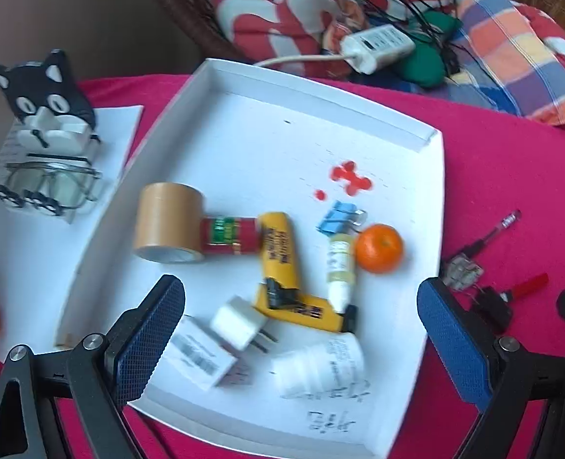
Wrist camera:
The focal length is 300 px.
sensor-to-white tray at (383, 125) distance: 281 mm
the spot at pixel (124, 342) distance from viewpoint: 72 mm
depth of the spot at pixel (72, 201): 233 mm
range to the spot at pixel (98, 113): 281 mm
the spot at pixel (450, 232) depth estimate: 265 mm
